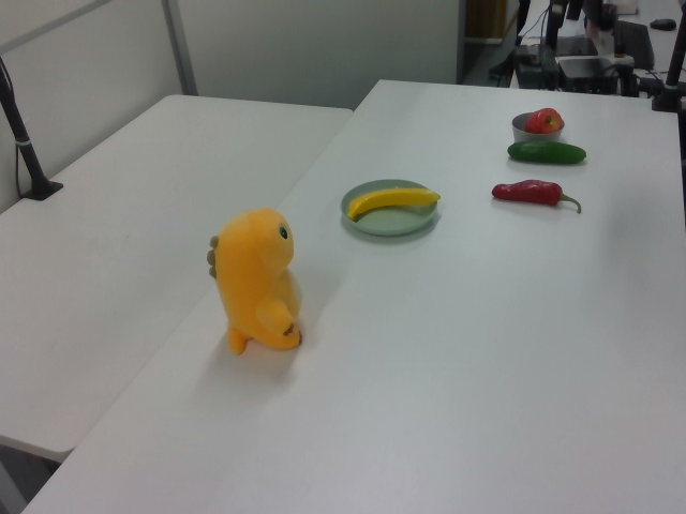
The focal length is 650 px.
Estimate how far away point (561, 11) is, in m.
1.08
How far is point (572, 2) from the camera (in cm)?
115.5
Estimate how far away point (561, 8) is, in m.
1.08
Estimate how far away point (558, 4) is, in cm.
107.3
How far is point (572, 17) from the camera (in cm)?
116.5
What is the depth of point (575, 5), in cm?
115.5
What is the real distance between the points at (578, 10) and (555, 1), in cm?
11.8
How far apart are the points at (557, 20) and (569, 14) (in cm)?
10.1
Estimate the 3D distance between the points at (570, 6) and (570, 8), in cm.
0.2
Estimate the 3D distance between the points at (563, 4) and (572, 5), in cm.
10.0
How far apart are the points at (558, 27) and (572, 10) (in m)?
0.09
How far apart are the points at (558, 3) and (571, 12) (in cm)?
11.0
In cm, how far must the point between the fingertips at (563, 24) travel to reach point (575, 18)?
4.5
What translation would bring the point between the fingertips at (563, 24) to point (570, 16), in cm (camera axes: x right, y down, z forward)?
2.3, -2.4, 3.0
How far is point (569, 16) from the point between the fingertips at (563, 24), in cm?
4.5
